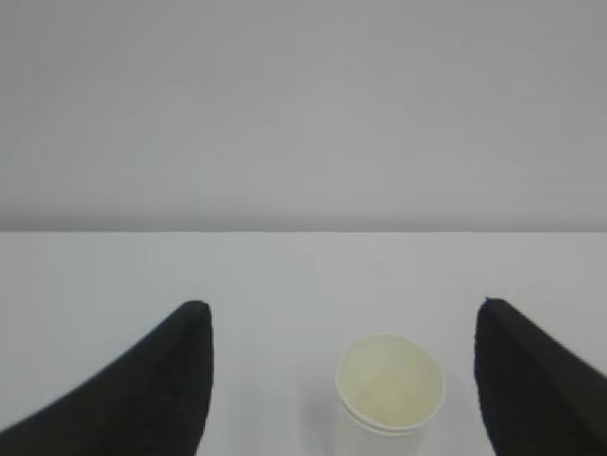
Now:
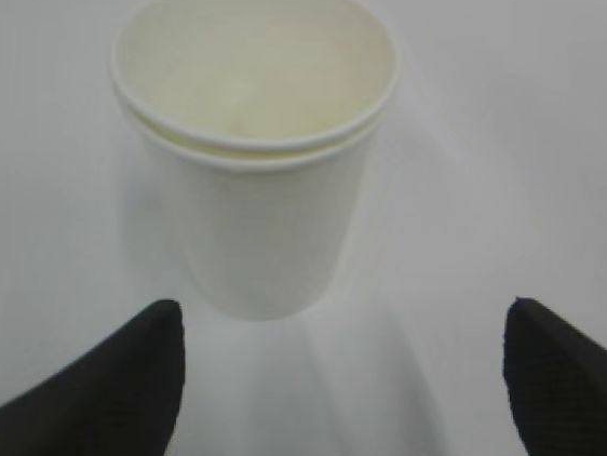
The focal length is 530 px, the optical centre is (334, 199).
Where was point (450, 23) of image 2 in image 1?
hidden
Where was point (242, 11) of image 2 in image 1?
[384, 349]
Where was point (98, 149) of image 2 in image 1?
[294, 379]
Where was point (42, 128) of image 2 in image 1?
[268, 361]
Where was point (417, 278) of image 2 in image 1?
out of view
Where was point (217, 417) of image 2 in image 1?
out of view
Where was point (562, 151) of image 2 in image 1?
hidden
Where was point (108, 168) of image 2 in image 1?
[299, 391]
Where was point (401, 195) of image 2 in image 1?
[450, 437]
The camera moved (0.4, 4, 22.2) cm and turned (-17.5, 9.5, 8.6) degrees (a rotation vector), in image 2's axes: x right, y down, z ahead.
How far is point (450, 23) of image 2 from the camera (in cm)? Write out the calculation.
Same point in image 1: hidden, so can't triangulate
Estimated depth ≈ 31.3 cm
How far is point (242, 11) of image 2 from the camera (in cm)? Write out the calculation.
Same point in image 1: (384, 349)
Lens distortion: small
Corrected for the turn = (384, 349) rotated by (17.5, -9.5, -8.6) degrees = (304, 181)
Shift in y = 181 − 11 = 170 px
Pixels from centre = 181 − 199 = -18 px
Depth = (focal length × move down − pixels from centre × move ahead) / shift = (530 × 4 − (-18) × 22.2) / 170 = (2120 − (-399.6)) / 170 = 2519.6 / 170 = 14.8 cm
